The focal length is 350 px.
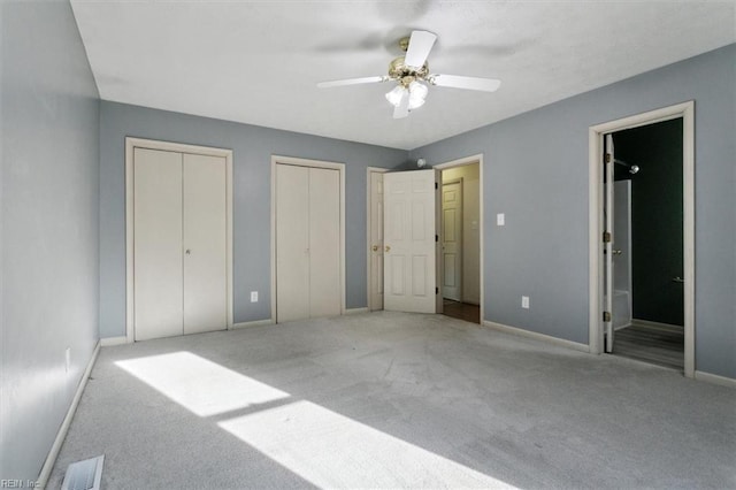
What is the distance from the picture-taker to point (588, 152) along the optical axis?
321 centimetres

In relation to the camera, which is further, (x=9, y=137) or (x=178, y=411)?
(x=178, y=411)

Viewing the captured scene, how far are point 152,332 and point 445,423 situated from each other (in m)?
3.14

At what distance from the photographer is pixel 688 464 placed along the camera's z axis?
1.58 metres

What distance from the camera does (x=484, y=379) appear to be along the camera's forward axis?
101 inches

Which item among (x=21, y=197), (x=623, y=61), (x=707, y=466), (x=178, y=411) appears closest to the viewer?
(x=21, y=197)

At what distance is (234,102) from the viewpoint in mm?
3473

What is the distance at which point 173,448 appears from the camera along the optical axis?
5.59 feet

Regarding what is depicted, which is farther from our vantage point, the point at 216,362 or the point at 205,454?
the point at 216,362

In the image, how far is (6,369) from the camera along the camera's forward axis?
1.08 m

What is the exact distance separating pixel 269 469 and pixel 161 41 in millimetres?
2713

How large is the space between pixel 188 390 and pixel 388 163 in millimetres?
3856

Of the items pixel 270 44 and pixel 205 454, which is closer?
pixel 205 454

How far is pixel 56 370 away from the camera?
170cm

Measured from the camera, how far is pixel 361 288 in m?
4.95

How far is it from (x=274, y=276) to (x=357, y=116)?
6.94ft

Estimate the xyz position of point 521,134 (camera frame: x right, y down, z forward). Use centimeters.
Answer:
(164, -119, 377)

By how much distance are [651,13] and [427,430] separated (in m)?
2.73

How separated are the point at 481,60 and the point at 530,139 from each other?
1.37 metres

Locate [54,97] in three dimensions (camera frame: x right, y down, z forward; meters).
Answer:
(-1.55, -0.73, 1.74)

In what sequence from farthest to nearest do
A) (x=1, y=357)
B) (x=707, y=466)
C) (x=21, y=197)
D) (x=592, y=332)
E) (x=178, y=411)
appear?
1. (x=592, y=332)
2. (x=178, y=411)
3. (x=707, y=466)
4. (x=21, y=197)
5. (x=1, y=357)

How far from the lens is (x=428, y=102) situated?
3486 millimetres

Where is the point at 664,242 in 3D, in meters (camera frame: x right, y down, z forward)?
(3.55, -0.03, 4.22)
